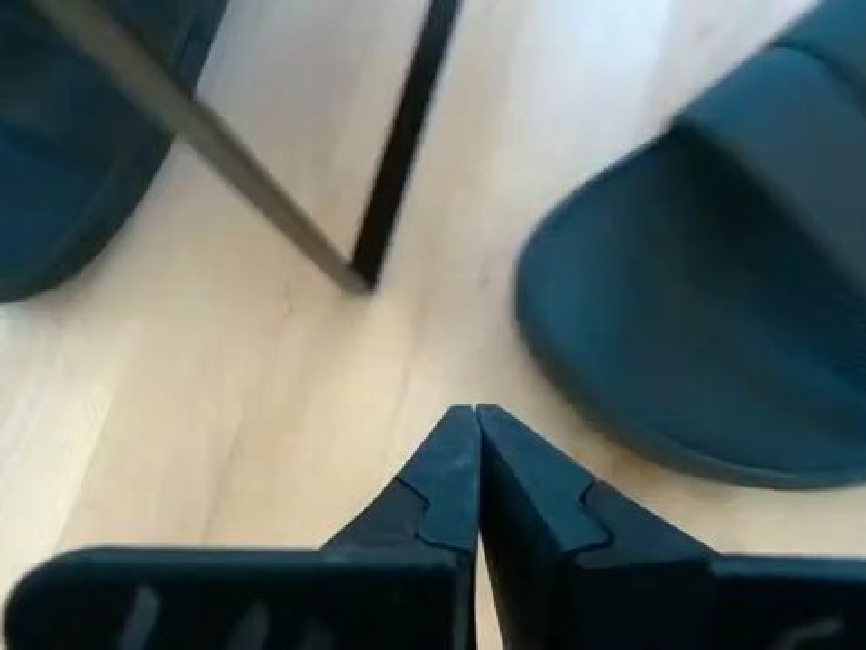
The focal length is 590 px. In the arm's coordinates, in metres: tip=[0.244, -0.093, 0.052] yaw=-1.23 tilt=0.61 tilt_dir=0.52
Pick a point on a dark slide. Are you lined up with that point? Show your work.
Dark slide: at (821, 150)
Spot straight below the gripper: (466, 450)
Gap right in the image ≈ 0.078 m
Gap up in the image ≈ 0.058 m
Image right, in the arm's axes = (cos(yaw), sin(yaw)) = (cos(-1.23), sin(-1.23)) = (0.334, -0.942)
Image up, in the arm's axes = (-sin(yaw), cos(yaw)) = (0.942, 0.334)
Move = gap right * image right + gap up * image up = 0.078 * (0.334, -0.942) + 0.058 * (0.942, 0.334) = (0.081, -0.054) m
Target = tip + move = (0.244, -0.093) + (0.081, -0.054) = (0.325, -0.147) m
Distance to move = sqrt(0.081^2 + (-0.054)^2) = 0.097 m
Lined up (within 0.02 m)? 0.097 >= 0.02, so no
